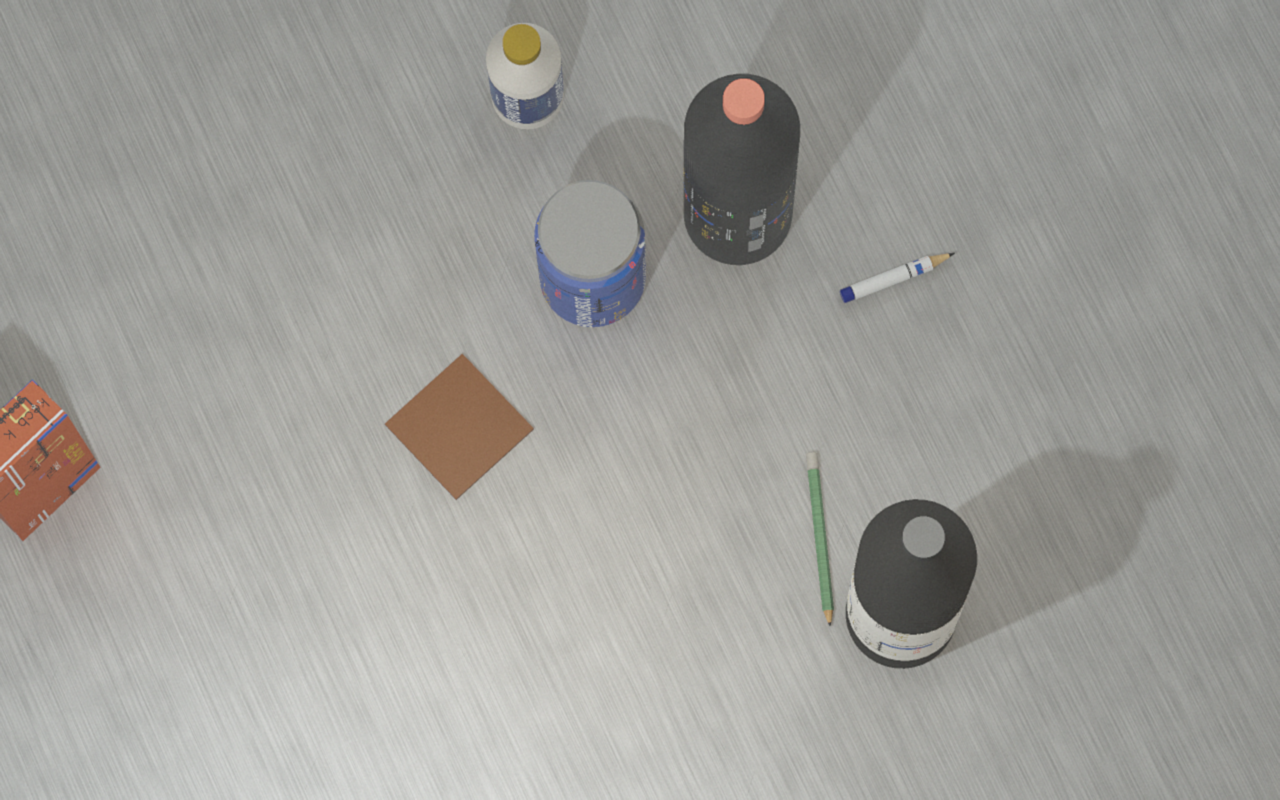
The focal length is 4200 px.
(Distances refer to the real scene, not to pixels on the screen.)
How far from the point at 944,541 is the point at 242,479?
61.8cm

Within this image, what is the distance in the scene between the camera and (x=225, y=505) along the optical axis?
3.333 meters

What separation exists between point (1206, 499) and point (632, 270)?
49.5 cm

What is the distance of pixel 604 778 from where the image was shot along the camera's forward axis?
3.281 metres

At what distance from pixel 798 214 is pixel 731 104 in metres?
0.316

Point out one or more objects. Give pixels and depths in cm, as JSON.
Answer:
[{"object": "pencil", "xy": [820, 535], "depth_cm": 331.4}, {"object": "jar", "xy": [590, 253], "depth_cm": 322.4}]

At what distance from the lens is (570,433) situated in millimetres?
3343

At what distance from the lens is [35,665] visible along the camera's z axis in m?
3.305

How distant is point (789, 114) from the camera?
314.3 centimetres

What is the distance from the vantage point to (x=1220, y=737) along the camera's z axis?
3.284 m

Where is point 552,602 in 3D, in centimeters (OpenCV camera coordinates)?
(-6.9, 16.0, 331.3)

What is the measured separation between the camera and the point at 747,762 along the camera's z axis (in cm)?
328.3

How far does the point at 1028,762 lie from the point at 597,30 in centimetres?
68.9

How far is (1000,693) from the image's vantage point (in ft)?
10.804

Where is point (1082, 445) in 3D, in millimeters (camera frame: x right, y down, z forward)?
(352, 36, 3338)

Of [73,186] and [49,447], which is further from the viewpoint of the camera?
[73,186]
